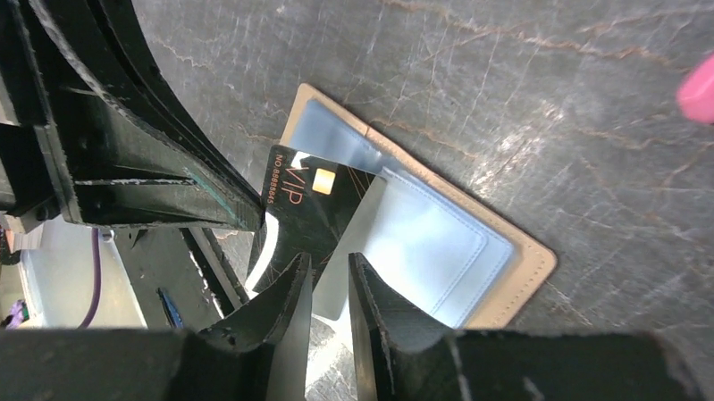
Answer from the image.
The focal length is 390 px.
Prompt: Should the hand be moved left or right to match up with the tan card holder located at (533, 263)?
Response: Right

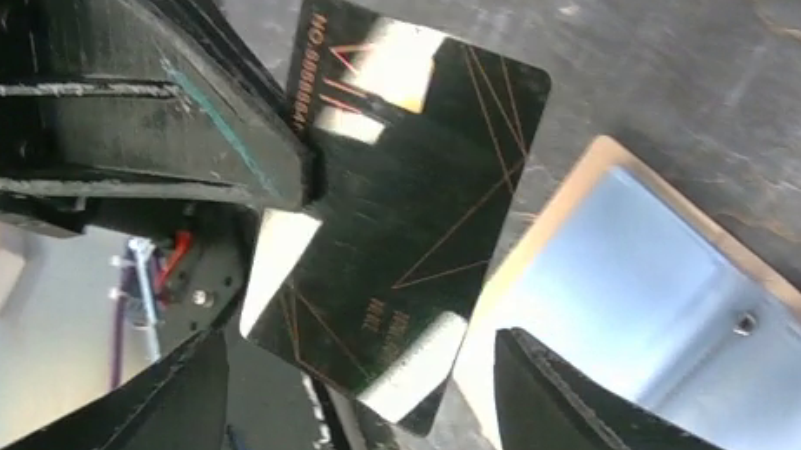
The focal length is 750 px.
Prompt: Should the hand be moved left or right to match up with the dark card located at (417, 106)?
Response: Right

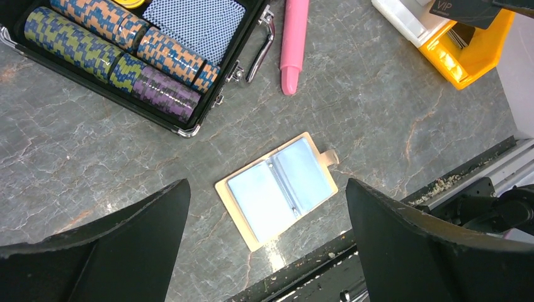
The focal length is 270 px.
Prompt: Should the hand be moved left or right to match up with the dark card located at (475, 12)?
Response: Right

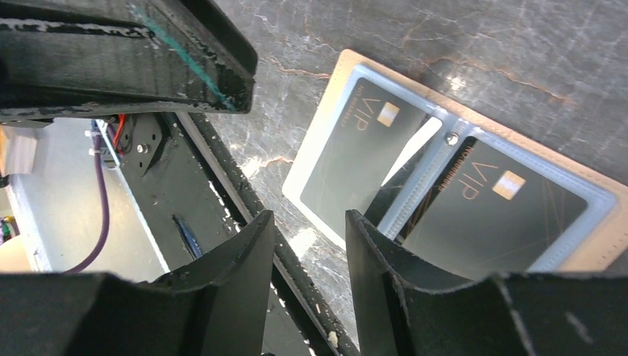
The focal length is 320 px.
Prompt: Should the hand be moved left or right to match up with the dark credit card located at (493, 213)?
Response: Right

